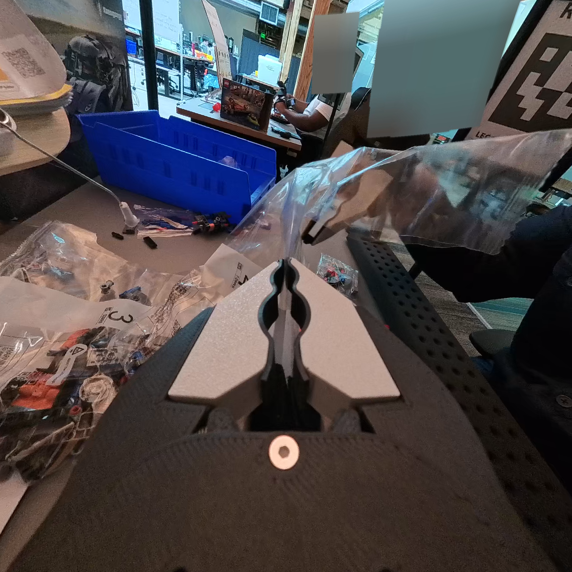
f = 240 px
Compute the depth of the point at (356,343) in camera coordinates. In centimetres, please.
7.9 cm
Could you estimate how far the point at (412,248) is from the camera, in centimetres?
43.2 cm
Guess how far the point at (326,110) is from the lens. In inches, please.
65.3 in
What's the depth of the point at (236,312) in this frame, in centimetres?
9.2 cm
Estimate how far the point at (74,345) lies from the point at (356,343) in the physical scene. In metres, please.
0.232 m
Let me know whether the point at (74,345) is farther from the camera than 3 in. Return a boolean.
true
